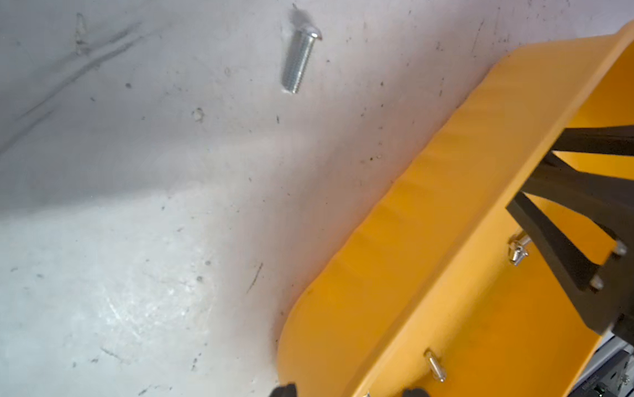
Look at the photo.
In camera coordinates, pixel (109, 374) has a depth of 145 millimeters.
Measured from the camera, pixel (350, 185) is 172 millimeters away.
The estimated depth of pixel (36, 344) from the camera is 131 millimeters.
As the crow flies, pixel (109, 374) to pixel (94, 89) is 95 millimeters.
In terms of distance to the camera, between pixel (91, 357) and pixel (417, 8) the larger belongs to pixel (417, 8).
